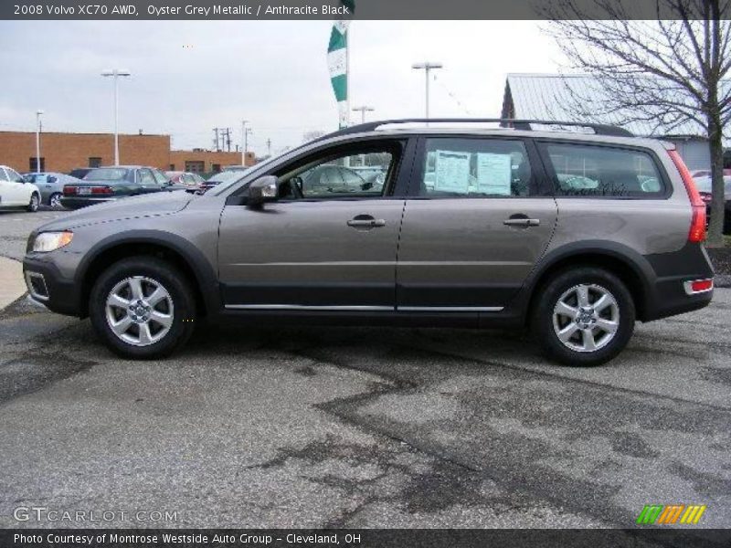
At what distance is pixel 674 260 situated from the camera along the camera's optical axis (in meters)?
5.51

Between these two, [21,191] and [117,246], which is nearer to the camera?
[117,246]

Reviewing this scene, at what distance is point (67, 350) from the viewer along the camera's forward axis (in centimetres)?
589

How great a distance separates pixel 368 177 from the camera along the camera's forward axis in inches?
223

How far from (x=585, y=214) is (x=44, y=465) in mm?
3891

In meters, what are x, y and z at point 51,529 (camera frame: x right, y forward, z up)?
(-1.25, 2.99, -1.02)

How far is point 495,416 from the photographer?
4449 mm

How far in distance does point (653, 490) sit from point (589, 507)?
0.39m

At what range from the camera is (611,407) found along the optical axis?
4.64m

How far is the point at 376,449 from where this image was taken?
387 centimetres

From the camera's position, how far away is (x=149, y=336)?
5.50 meters

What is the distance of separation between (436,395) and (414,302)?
2.77ft

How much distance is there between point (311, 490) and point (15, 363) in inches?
124

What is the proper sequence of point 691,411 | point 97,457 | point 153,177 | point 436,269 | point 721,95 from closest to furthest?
point 97,457 → point 691,411 → point 436,269 → point 721,95 → point 153,177

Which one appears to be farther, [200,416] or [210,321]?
[210,321]

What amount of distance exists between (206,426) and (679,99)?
11202mm

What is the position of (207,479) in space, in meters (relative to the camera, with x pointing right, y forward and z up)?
(-0.73, 3.47, -0.95)

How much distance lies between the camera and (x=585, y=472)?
3625mm

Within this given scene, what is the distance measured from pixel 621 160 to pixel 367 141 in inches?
75.3

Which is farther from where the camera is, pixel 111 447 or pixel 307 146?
pixel 307 146

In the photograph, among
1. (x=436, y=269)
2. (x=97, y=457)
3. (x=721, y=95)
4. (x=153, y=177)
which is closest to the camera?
(x=97, y=457)

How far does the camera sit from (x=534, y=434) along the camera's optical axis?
13.6 feet

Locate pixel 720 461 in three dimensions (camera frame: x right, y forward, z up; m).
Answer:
(1.79, 3.78, -0.95)
